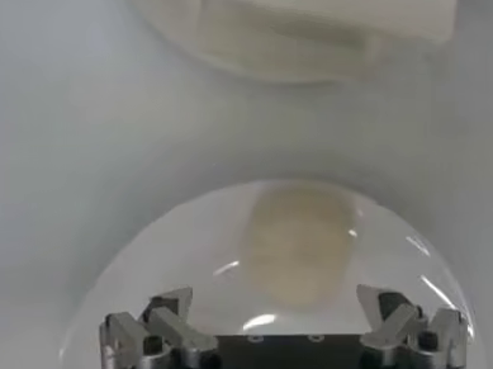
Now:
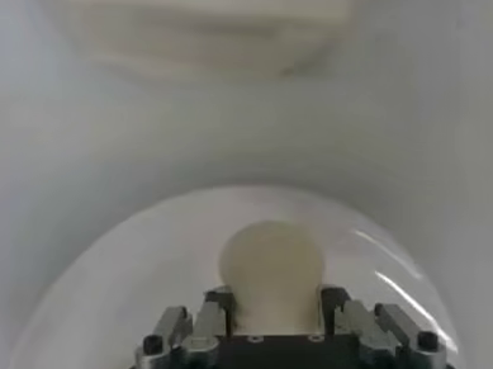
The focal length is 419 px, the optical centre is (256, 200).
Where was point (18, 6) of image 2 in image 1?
[110, 1]
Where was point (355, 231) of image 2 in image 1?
[387, 229]
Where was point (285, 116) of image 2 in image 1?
[334, 121]
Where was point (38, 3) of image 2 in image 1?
out of view
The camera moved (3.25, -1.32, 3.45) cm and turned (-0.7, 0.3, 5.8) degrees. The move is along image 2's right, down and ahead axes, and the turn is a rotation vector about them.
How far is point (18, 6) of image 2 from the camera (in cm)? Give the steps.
Same point in image 1: (110, 1)
Lens distortion: small
Without the rotation = (110, 1) rotated by (0.7, -0.3, -5.8) degrees = (87, 10)
Disparity in x = 87 - 18 = 69 px
Pixels from centre = 87 - 256 = -169 px
Depth = (focal length × move right - pixels from centre × move ahead) / disparity = (419 × 3.25 - (-169) × 3.45) / 69 = (1361.75 - (-583.05)) / 69 = 1944.8 / 69 = 28.2 cm
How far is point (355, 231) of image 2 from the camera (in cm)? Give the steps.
Same point in image 1: (387, 229)
Lens distortion: small
Without the rotation = (387, 229) rotated by (0.7, -0.3, -5.8) degrees = (387, 211)
Disparity in x = 387 - 355 = 32 px
Pixels from centre = 387 - 256 = 131 px
Depth = (focal length × move right - pixels from centre × move ahead) / disparity = (419 × 3.25 - 131 × 3.45) / 32 = (1361.75 - 451.95) / 32 = 909.8 / 32 = 28.4 cm
